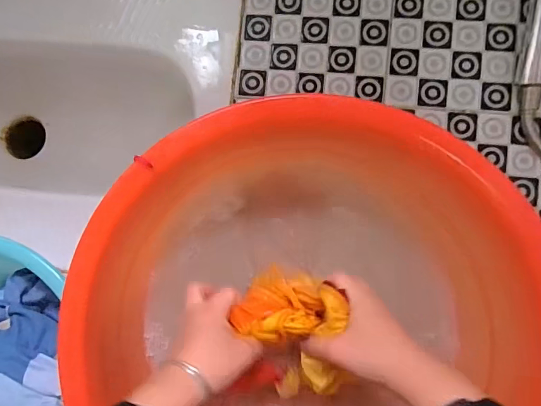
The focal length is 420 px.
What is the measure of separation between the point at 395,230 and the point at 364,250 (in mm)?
45

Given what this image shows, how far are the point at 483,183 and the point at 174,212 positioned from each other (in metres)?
0.305

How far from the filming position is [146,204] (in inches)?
16.08

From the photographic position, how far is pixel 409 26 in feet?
1.818

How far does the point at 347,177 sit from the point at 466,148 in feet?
0.391

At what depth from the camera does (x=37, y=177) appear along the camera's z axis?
0.691 metres

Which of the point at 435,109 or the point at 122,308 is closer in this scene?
the point at 122,308

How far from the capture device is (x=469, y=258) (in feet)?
1.525

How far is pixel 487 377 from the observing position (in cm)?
46.1

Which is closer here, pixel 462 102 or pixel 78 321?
pixel 78 321

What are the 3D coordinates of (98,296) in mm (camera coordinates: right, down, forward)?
(-172, 93, 393)

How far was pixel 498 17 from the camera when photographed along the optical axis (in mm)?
555

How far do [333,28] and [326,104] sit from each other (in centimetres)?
17.6

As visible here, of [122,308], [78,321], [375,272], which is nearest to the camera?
[78,321]

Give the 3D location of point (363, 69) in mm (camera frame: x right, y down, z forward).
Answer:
(113, -166, 549)

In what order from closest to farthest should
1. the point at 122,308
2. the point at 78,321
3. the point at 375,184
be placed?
the point at 78,321, the point at 122,308, the point at 375,184

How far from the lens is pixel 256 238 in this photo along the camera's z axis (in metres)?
0.513

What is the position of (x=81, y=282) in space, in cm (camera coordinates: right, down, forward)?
(-18.2, 7.7, 37.7)

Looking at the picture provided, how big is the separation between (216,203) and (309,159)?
0.378 ft

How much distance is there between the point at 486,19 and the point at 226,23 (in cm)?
31.7

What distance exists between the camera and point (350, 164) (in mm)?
471

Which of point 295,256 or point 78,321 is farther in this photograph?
point 295,256

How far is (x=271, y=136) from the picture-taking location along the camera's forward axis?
0.442m
